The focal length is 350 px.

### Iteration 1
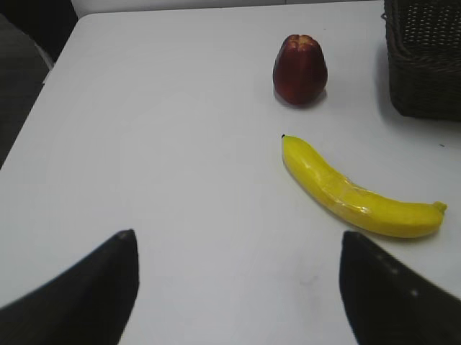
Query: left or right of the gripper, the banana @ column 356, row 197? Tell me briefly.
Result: Right, that's it.
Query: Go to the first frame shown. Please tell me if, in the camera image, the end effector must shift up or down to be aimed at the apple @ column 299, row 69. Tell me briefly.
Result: In the picture, up.
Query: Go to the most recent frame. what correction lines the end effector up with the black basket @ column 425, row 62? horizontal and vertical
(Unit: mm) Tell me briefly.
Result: Approximately 211 millimeters right and 33 millimeters up.

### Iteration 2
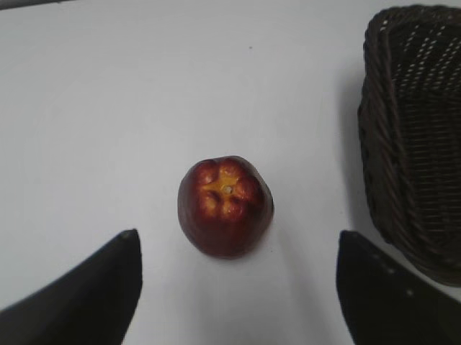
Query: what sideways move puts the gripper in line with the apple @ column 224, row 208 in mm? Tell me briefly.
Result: About 6 millimeters left.
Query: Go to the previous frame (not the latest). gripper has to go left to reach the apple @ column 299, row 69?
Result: no
